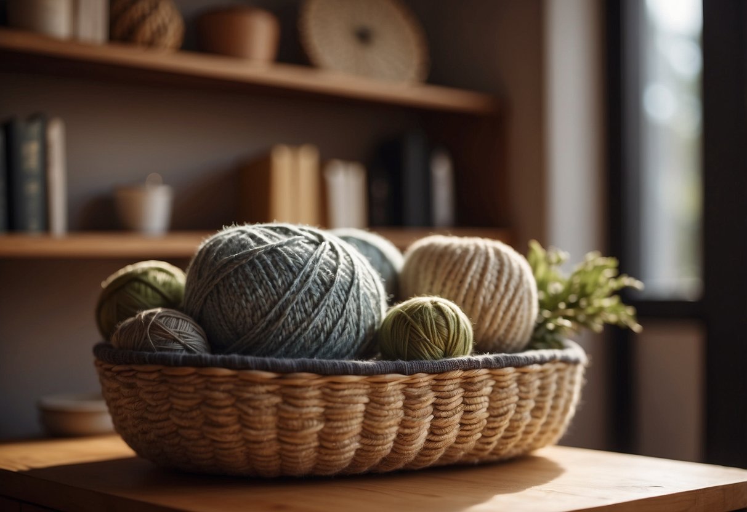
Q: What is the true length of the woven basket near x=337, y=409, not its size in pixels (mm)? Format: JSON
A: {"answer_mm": 333}
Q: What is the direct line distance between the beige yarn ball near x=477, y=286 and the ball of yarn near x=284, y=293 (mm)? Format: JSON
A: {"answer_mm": 163}
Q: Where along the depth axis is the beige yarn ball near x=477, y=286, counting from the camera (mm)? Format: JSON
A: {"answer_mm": 1006}
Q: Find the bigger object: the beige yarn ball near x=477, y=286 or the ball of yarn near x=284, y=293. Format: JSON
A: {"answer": "ball of yarn"}
